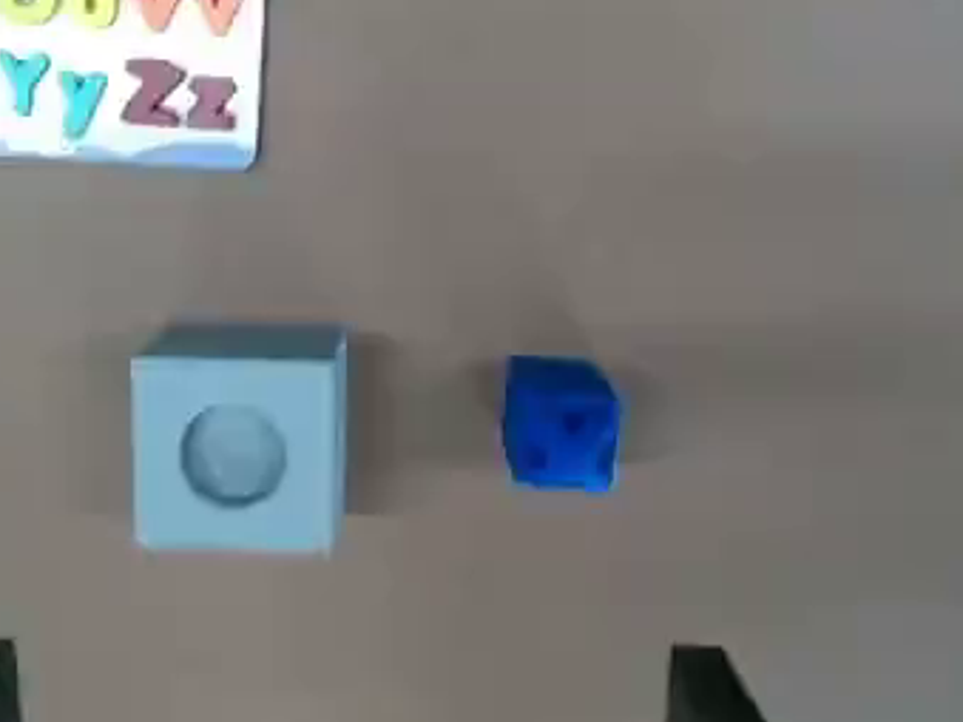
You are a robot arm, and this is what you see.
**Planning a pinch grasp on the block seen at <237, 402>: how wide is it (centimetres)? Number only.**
9.4

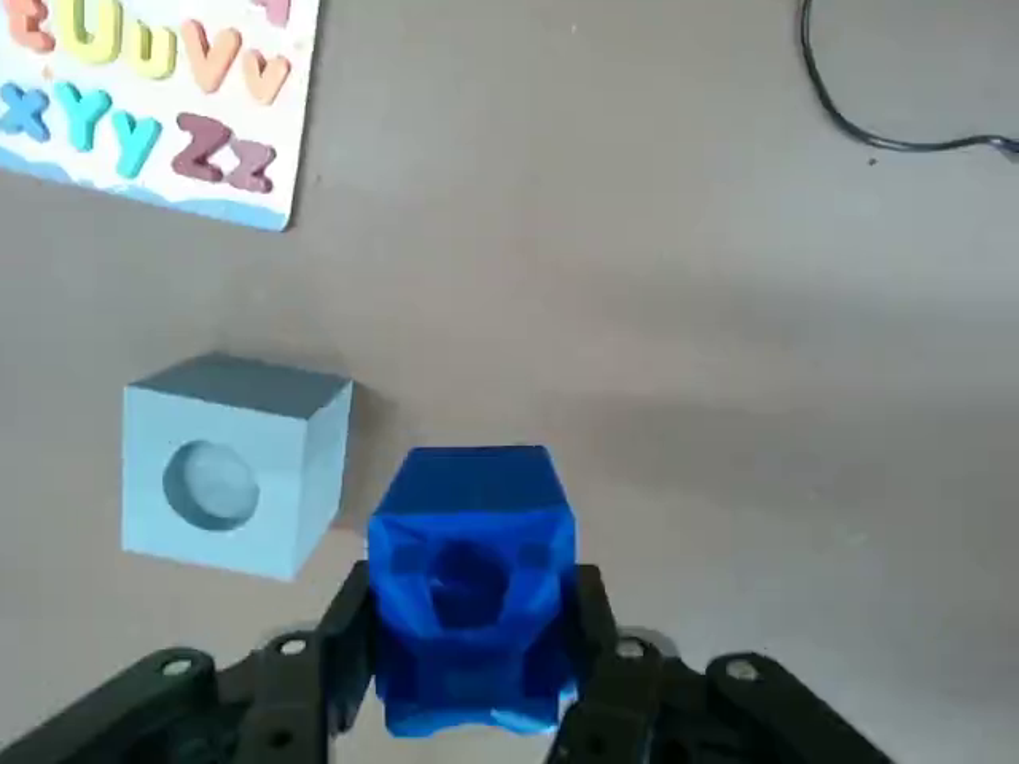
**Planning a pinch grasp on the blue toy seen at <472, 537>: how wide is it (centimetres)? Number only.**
3.9

